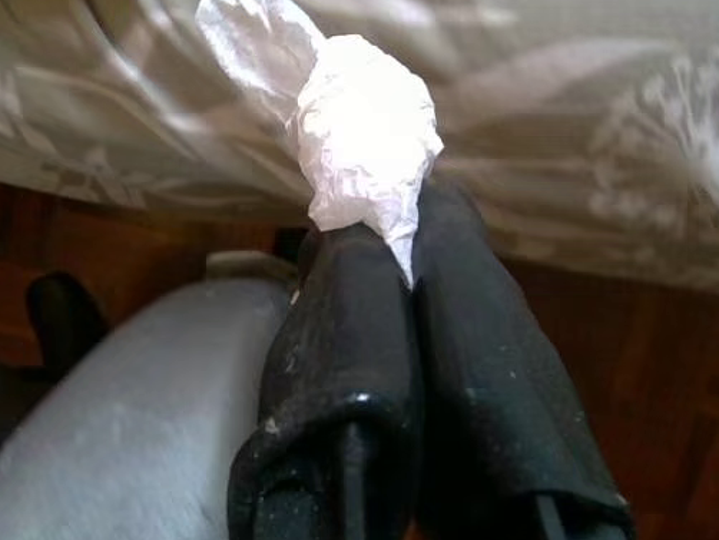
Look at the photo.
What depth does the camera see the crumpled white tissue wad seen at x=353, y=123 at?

8.4 centimeters

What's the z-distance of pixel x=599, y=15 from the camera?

21.2 centimeters

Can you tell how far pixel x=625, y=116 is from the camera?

22.5 centimeters

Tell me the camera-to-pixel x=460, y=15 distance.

21.5 centimeters

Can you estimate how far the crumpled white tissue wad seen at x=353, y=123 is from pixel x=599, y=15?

17.2 centimeters

